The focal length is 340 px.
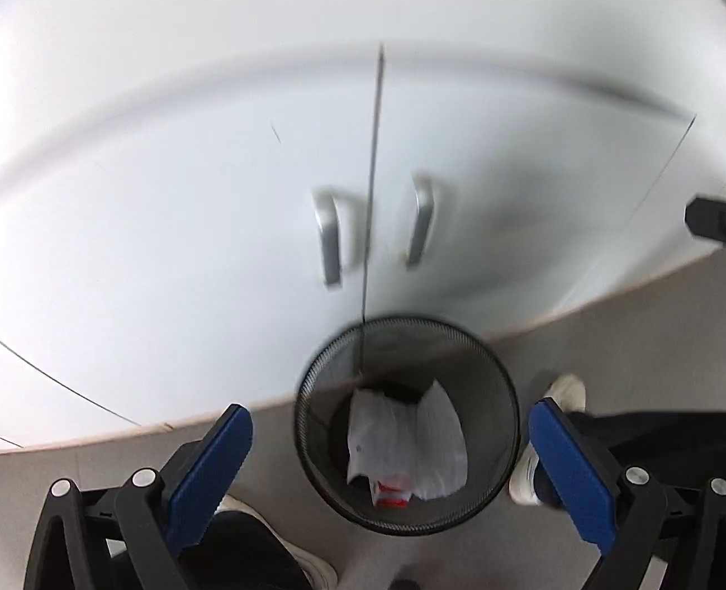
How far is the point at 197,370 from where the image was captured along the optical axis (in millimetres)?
380

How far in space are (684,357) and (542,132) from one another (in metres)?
0.98

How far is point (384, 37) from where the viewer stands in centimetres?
13.4

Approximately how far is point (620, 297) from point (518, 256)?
0.66 m

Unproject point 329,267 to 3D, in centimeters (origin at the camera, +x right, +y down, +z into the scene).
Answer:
(-2.6, -2.1, 27.0)

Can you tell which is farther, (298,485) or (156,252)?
(298,485)

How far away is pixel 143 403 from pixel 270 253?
1.150 ft

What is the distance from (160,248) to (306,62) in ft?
0.52

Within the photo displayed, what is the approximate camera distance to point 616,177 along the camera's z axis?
29.2 cm

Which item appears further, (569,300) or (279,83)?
(569,300)

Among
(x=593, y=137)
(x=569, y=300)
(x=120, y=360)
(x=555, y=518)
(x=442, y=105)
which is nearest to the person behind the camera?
(x=442, y=105)

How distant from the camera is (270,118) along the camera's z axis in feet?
0.54

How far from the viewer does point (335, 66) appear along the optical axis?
14.6cm

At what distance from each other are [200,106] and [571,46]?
0.22 metres

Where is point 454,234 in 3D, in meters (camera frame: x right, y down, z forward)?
(0.085, -0.057, 0.311)

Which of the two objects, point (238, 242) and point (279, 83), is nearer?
point (279, 83)

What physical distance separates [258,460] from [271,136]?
554 mm

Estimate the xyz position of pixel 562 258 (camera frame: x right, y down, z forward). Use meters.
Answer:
(0.288, -0.055, 0.439)

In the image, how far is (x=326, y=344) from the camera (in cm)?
37.0

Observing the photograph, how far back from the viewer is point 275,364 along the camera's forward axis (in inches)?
17.14

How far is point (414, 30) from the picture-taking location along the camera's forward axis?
0.434ft

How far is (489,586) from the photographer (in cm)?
43.5

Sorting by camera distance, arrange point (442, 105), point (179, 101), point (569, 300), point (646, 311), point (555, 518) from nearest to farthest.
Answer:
point (179, 101) < point (442, 105) < point (555, 518) < point (569, 300) < point (646, 311)
